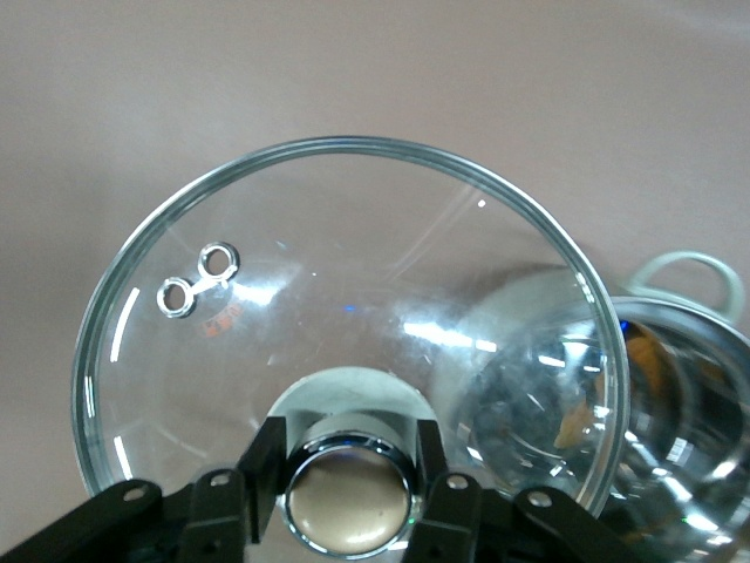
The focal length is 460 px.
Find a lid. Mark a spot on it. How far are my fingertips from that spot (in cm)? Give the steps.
Where the fingertips would meet: pixel (350, 458), depth ≈ 16.4 cm
Lid: pixel (256, 276), depth ≈ 21.4 cm
Forward = object depth − fingertip depth = 21.4 − 16.4 = 5.0 cm
Right of the fingertips ≈ -4.7 cm
Down from the fingertips ≈ -6.7 cm
Total distance = √(forward² + right² + down²) = √(5.0² + (-4.7)² + (-6.7)²) = 9.6 cm
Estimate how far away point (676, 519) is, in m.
0.357
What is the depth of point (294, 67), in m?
0.417
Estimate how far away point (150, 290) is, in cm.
19.7
